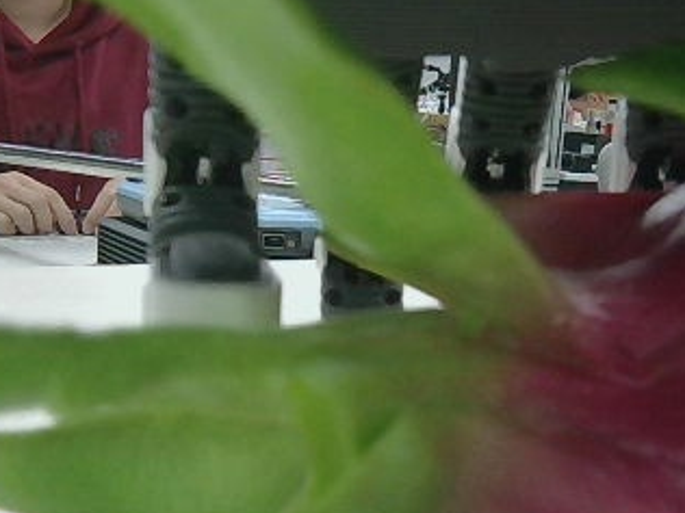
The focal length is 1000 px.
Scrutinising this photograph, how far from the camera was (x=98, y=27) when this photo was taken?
4.412 feet

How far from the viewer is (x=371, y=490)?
0.112m

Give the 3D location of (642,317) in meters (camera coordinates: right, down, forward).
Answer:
(0.032, 0.006, 0.104)

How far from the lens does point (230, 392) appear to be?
0.120 metres

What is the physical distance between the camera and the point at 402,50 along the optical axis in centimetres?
10.6

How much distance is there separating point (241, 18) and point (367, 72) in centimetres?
1.3

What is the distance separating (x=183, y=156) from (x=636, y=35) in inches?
3.58

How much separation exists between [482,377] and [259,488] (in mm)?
30

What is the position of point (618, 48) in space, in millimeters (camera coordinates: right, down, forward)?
(28, -21, 100)

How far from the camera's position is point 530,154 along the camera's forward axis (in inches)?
6.91

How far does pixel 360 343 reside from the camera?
0.385 ft

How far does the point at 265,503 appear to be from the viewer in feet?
0.389

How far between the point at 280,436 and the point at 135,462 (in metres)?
0.019

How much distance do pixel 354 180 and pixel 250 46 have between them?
16 mm

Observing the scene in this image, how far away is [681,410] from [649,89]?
1.29 inches

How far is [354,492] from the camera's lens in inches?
4.45

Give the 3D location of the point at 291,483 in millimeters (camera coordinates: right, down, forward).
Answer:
(-6, 27, 118)

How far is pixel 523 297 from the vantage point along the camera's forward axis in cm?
10.2
